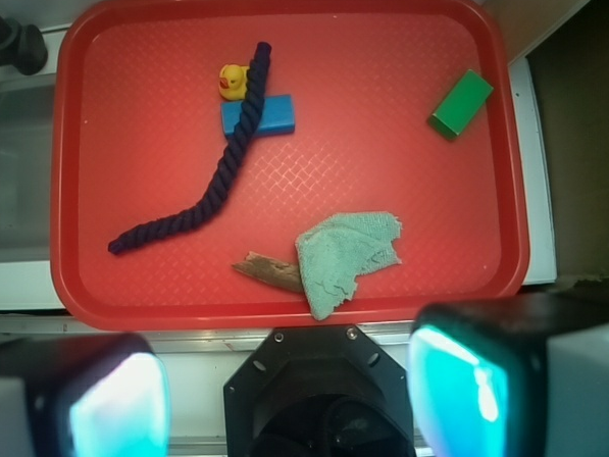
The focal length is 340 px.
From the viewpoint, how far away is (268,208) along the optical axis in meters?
0.292

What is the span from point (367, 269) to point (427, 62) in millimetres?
203

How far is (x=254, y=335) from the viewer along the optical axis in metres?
0.282

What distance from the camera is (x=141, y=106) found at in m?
0.292

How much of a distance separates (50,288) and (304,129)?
26.5 centimetres

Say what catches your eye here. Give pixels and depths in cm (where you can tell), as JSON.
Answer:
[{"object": "whole tray", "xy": [84, 292], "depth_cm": 27.1}, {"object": "cloth", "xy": [347, 254], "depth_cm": 28.1}, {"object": "rope", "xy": [220, 172]}, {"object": "block", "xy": [460, 104], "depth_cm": 30.3}]

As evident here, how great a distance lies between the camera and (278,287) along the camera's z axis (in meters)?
0.285

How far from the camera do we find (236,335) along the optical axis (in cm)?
28.1

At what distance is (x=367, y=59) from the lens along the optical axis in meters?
0.310

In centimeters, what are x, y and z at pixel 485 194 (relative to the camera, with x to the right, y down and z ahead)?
(16.4, -3.1, 30.7)

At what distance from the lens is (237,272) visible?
0.285 m

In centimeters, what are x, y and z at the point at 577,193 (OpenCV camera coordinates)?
(24.1, -3.1, 28.7)

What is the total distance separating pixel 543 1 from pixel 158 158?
343 millimetres

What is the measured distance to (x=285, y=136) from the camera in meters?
0.298

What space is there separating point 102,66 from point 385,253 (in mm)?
306
